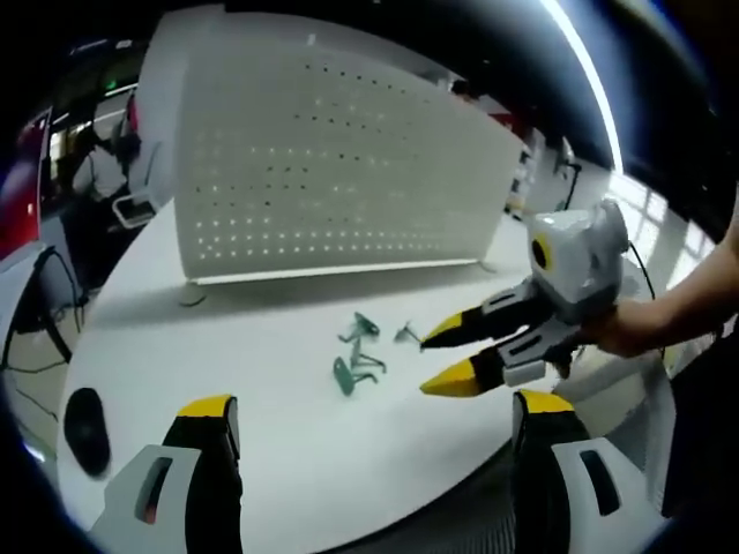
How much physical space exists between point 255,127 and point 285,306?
0.254 metres

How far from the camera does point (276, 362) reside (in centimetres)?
25.1

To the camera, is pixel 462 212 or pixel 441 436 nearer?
pixel 441 436

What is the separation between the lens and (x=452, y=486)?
0.529ft

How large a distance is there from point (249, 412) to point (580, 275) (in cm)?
29.1

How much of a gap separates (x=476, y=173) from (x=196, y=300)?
57.8 centimetres

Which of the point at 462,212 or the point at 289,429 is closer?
the point at 289,429

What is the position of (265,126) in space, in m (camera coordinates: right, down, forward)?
(-0.143, -0.205, 0.252)

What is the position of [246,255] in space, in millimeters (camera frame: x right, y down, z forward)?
(-197, -42, 344)

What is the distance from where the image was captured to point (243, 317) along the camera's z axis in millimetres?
295

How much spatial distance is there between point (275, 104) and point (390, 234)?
1.000ft

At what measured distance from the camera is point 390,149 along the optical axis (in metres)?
0.355

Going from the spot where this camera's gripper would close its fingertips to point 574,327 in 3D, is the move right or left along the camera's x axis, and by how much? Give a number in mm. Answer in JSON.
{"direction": "right", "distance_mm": 142}

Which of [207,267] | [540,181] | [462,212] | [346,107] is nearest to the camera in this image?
[346,107]

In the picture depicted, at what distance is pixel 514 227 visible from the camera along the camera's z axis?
1364 mm

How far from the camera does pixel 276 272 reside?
39.8 cm

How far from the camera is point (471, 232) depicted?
1.860 feet

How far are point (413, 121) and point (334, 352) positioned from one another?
373 millimetres

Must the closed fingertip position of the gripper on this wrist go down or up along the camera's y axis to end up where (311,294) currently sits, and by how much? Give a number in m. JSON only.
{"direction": "up", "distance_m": 0.032}

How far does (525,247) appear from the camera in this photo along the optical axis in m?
1.000

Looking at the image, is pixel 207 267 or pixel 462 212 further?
pixel 462 212

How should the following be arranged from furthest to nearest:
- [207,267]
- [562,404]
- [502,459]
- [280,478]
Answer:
[207,267] → [502,459] → [280,478] → [562,404]

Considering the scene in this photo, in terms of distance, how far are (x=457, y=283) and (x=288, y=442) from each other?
44.7 cm

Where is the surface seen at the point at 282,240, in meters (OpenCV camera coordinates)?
(-0.142, -0.066, 0.361)

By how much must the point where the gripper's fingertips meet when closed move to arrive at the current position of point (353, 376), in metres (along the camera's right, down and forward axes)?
(-0.020, 0.055, 0.137)

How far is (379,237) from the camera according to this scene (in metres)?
0.446

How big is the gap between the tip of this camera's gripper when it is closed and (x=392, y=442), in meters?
0.128
